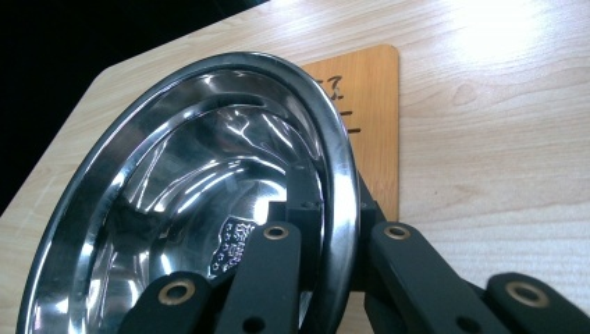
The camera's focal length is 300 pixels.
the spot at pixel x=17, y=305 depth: 26 cm
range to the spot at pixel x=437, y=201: 14 cm
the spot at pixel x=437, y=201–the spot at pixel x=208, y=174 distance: 11 cm
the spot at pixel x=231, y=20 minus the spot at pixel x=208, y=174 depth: 21 cm
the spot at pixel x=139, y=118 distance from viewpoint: 14 cm
